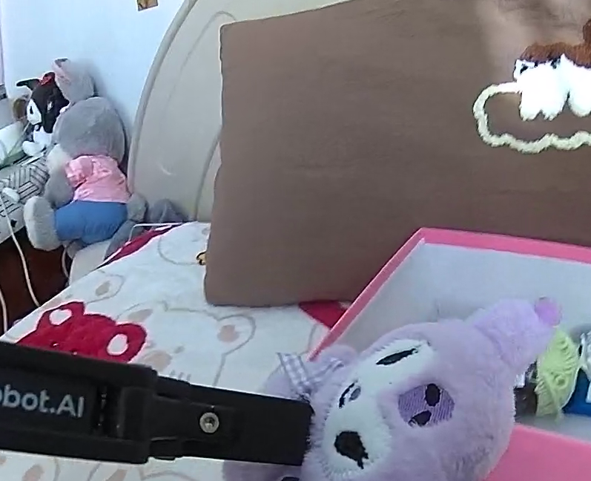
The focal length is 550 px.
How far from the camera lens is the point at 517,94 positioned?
1.511 feet

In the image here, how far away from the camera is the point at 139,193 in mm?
1212

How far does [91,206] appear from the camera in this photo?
115.2 cm

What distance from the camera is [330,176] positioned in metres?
0.585

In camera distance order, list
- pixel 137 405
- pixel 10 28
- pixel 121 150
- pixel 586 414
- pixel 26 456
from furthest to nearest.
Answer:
pixel 10 28, pixel 121 150, pixel 26 456, pixel 586 414, pixel 137 405

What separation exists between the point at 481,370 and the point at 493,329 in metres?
0.017

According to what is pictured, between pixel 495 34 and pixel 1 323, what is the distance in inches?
45.66

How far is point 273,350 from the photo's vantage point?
1.948 feet

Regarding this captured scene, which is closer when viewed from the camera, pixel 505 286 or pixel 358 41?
pixel 505 286

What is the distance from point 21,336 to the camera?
0.757 meters

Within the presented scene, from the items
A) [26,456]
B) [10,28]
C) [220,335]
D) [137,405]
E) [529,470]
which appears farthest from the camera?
[10,28]

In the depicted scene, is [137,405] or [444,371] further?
[444,371]

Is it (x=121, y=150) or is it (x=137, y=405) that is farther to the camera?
(x=121, y=150)

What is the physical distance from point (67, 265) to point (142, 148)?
0.317 m

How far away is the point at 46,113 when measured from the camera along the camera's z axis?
133.6 centimetres

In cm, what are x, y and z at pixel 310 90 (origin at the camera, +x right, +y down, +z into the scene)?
(1.3, -17.1, 61.5)

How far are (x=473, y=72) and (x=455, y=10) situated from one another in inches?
3.35

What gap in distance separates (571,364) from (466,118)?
0.806 ft

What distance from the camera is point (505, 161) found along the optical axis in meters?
0.471

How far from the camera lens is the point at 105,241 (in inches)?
46.33

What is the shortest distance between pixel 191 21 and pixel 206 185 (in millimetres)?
320

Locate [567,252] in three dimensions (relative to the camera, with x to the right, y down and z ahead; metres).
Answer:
(0.227, 0.003, 0.428)

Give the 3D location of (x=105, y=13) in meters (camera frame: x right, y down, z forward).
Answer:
(-0.446, -0.543, 1.163)
